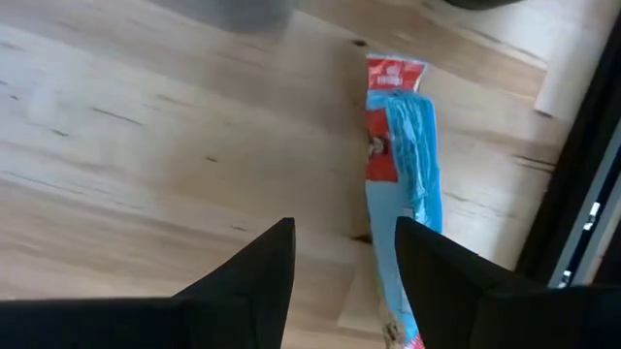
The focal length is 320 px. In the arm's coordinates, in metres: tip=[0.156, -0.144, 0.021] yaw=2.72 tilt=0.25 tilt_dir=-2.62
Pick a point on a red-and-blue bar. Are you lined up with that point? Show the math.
Red-and-blue bar: at (398, 174)
Going straight down, the gripper lands at: (326, 203)
Error right in the picture: about 0.024 m
Error up in the picture: about 0.016 m
Picture right, in the arm's axes = (cos(yaw), sin(yaw)) = (cos(2.72), sin(2.72)) = (-0.912, 0.409)
Picture up, in the arm's axes = (-sin(yaw), cos(yaw)) = (-0.409, -0.912)
Move = error right * picture right + error up * picture up = 0.024 * (-0.912, 0.409) + 0.016 * (-0.409, -0.912) = (-0.028, -0.005) m
Target = tip + move = (0.156, -0.144) + (-0.028, -0.005) = (0.128, -0.149) m
Length of the move = sqrt((-0.028)^2 + (-0.005)^2) = 0.028 m
Lined up (within 0.02 m)? 0.028 >= 0.02, so no
